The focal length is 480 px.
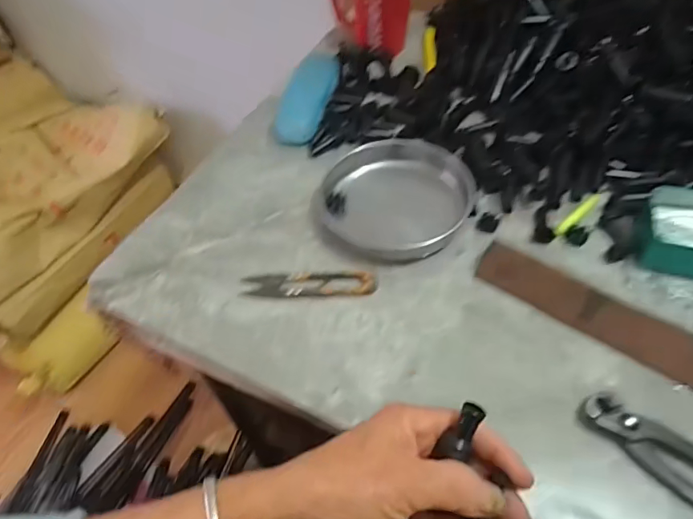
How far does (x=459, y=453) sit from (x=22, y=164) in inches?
51.92

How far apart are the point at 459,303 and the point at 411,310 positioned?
0.134 ft

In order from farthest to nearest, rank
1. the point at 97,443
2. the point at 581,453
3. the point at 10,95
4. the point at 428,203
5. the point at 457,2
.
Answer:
the point at 10,95 → the point at 97,443 → the point at 457,2 → the point at 428,203 → the point at 581,453

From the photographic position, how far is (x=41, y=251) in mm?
1016

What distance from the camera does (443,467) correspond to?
26.0 cm

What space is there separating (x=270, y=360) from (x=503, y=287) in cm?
20.5

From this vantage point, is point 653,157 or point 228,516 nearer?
point 228,516

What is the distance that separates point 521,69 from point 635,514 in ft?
1.54

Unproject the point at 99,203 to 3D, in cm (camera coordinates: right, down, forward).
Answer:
(-60.0, -13.5, 113.2)

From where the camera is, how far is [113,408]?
1.14 meters

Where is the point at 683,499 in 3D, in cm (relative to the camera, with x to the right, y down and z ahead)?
(21.0, 15.0, 30.9)

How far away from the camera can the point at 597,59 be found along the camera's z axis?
545 millimetres

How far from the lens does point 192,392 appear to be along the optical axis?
3.874ft

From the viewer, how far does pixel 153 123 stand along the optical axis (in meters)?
1.16

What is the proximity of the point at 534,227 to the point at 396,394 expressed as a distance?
8.32 inches

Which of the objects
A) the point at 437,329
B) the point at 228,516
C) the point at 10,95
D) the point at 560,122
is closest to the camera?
the point at 228,516

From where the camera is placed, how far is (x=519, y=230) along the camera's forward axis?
1.482 feet

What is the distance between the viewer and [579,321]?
38.8 cm

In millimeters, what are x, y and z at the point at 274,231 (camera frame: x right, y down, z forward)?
(-71, -27, 468)

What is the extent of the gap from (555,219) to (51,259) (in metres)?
1.04

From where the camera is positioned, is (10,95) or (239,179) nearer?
(239,179)

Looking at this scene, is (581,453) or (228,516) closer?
(228,516)

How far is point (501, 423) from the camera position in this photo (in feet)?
1.13
